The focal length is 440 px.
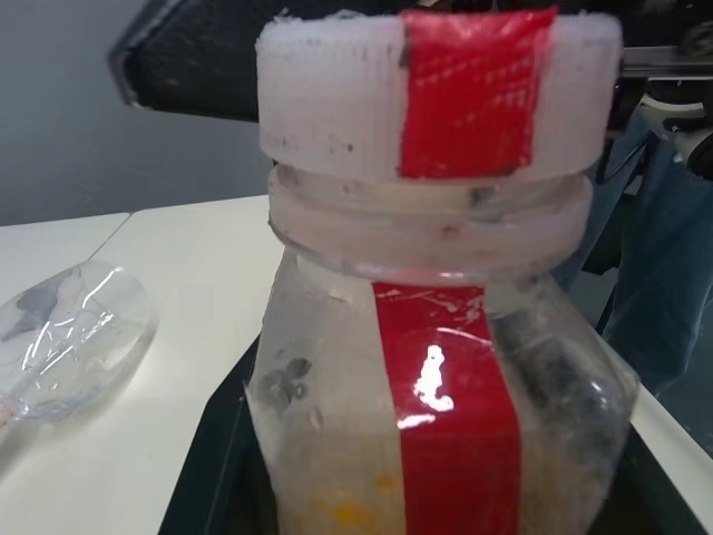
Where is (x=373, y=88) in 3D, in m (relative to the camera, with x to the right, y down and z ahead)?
(0.002, -0.023, 0.056)

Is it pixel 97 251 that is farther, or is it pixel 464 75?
pixel 97 251

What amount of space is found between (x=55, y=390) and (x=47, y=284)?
0.444 feet

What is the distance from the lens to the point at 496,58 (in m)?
0.053

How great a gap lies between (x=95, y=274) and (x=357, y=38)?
400 millimetres

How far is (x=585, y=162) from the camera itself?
6.3cm

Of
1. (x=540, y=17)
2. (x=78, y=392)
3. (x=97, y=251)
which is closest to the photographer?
(x=540, y=17)

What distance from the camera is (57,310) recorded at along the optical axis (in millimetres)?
328

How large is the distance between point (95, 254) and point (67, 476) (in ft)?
0.930

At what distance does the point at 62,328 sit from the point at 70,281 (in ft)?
0.228

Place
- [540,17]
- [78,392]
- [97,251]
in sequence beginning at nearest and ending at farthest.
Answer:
[540,17] → [78,392] → [97,251]

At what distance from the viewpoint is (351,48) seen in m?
0.055

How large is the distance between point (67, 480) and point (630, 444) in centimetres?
24.9

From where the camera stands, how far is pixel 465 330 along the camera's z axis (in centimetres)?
6.1

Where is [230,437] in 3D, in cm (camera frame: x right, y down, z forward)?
(-1.7, 2.3, 6.1)

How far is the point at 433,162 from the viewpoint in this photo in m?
0.058

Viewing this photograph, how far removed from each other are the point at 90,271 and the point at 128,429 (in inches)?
8.13

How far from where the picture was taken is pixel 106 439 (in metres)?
0.233

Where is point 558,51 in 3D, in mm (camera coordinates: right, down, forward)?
(25, -27, 54)

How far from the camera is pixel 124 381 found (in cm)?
26.7

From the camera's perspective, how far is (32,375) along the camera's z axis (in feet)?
0.895

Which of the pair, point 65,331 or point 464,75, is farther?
point 65,331

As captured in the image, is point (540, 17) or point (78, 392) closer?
point (540, 17)
